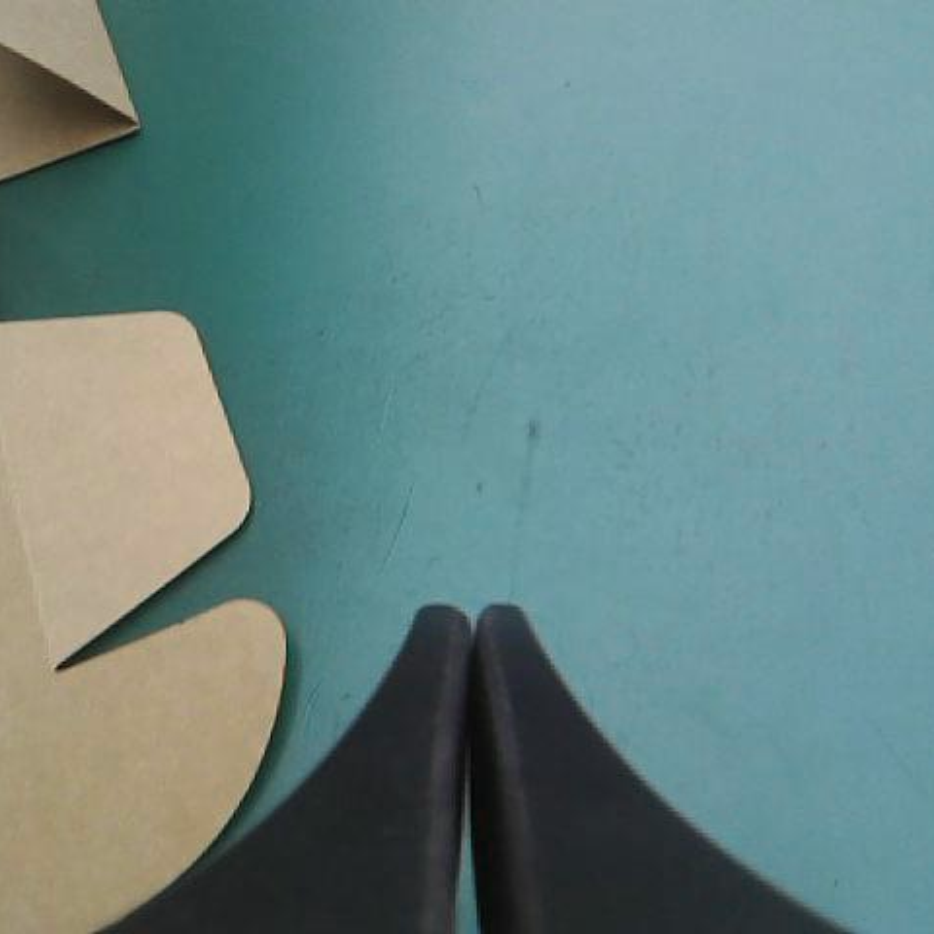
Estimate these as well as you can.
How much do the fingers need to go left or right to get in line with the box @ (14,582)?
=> 19.9 cm to the left
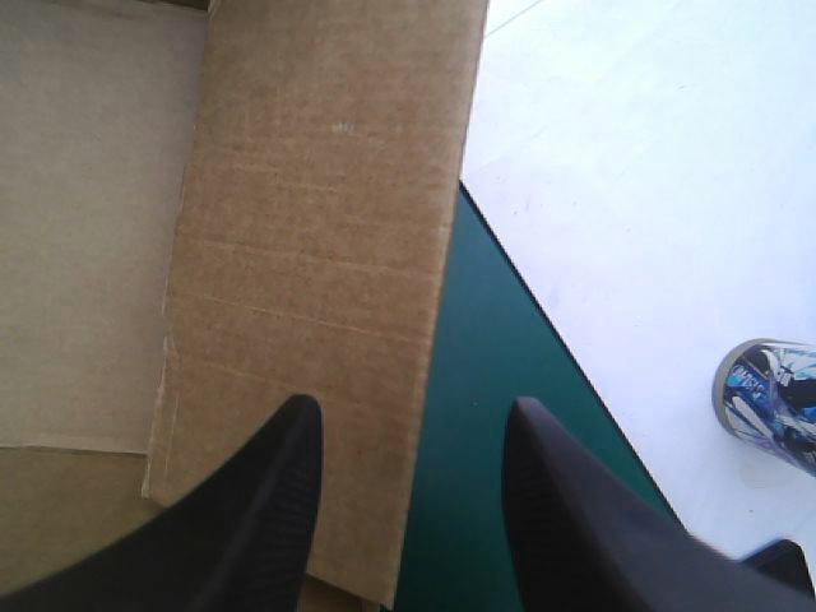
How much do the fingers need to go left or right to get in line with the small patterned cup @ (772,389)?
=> 15.5 cm to the right
